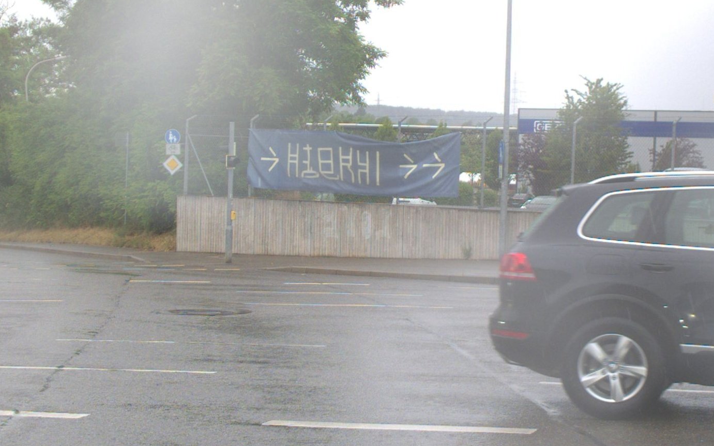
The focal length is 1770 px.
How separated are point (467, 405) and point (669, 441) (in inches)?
64.8

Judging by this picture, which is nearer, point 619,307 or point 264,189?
point 619,307

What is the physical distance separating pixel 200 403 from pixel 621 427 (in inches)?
124

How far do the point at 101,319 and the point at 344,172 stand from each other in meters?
21.9

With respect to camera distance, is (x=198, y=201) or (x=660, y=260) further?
(x=198, y=201)

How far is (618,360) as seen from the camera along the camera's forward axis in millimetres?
12122

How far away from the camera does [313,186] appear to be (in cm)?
4416

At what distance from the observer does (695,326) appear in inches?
472

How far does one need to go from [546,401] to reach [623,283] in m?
0.97

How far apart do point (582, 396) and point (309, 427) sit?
1.92 meters

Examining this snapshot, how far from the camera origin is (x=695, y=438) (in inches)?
441

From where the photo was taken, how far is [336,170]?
43.6 metres

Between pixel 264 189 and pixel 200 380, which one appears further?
pixel 264 189

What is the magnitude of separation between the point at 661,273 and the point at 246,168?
29.7 m

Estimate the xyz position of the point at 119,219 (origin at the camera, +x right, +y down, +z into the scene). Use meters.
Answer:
(-8.48, -0.11, 63.07)

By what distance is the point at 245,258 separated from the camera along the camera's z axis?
136 ft

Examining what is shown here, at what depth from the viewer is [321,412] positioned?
12478 millimetres

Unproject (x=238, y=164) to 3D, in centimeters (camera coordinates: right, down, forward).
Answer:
(-328, -161, 4906)

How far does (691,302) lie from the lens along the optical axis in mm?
11964

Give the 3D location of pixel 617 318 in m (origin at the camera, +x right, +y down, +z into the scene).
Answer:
(1.81, 0.66, 12.31)

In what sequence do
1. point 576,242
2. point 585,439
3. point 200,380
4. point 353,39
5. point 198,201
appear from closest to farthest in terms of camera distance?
point 585,439 < point 576,242 < point 200,380 < point 198,201 < point 353,39

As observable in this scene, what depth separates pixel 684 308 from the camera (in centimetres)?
1203

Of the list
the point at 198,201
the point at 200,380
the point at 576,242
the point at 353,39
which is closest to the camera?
the point at 576,242
